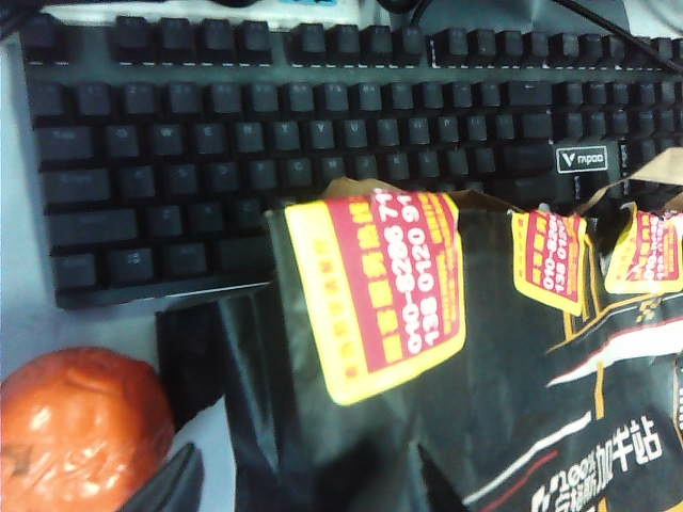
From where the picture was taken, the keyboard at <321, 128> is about 10 in away.
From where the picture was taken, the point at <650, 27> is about 15 in away.
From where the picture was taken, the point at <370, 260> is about 4 in away.
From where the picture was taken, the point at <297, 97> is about 10 in away.
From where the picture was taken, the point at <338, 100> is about 10 in away.
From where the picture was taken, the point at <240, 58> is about 10 in away.
